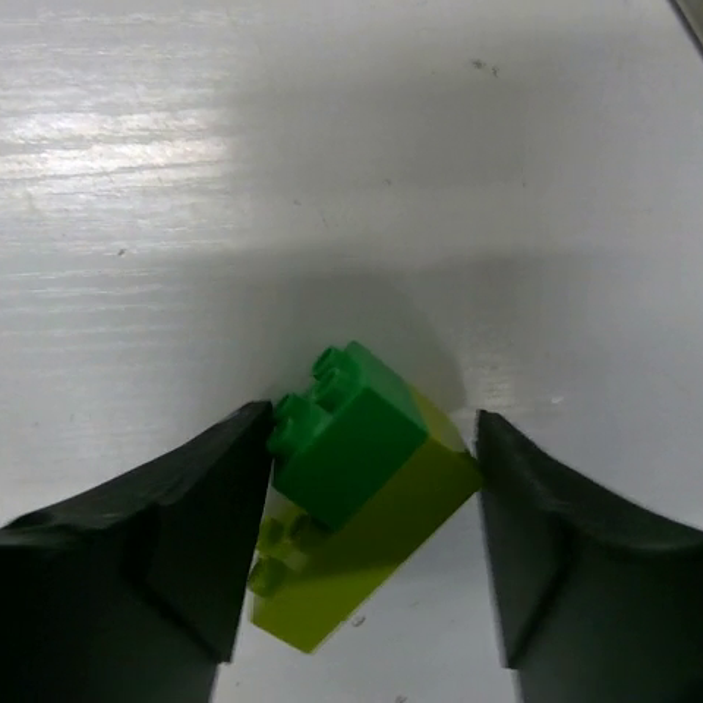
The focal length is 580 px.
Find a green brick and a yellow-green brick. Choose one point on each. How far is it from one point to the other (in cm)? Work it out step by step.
Green brick: at (343, 435), depth ~ 11.6 cm
Yellow-green brick: at (314, 574), depth ~ 13.0 cm
Difference in the image plane ~ 3.5 cm
Depth difference = 13.0 - 11.6 = 1.4 cm
Straight-line distance = sqrt(difference in the image plane**2 + depth difference**2) = sqrt(3.5**2 + 1.4**2) = 3.8 cm
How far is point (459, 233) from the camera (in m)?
0.145
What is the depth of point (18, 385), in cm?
13.9
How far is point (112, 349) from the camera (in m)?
0.140
